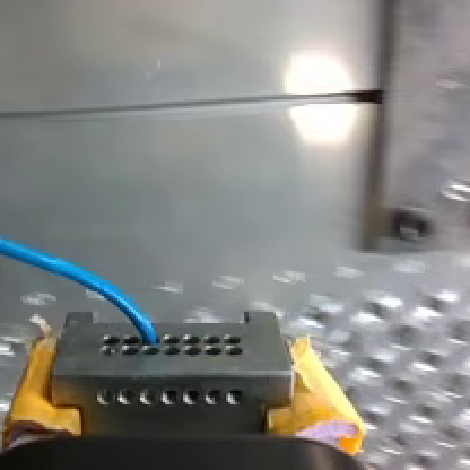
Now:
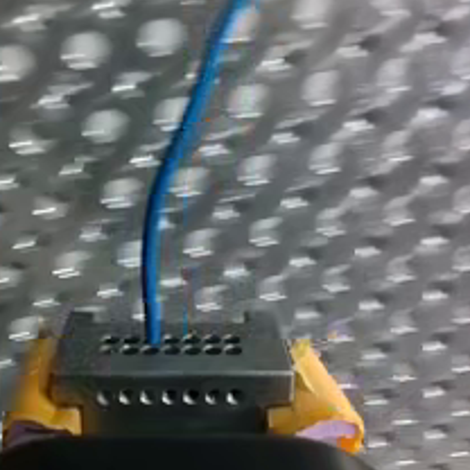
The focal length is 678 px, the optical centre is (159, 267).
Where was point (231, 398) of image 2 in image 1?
moved
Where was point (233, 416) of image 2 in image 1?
moved
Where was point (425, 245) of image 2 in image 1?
out of view
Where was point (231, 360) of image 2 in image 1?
moved
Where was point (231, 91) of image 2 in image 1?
out of view
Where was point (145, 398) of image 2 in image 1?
moved
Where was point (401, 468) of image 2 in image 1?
out of view
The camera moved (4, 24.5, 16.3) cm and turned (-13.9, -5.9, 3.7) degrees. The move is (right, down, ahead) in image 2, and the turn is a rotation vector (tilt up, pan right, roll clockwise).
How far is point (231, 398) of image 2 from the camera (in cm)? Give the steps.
Same point in image 1: it moved, so can't triangulate
Depth by eye ≈ 11.6 cm
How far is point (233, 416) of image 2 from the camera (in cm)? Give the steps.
Same point in image 1: it moved, so can't triangulate
Depth by eye ≈ 11.7 cm
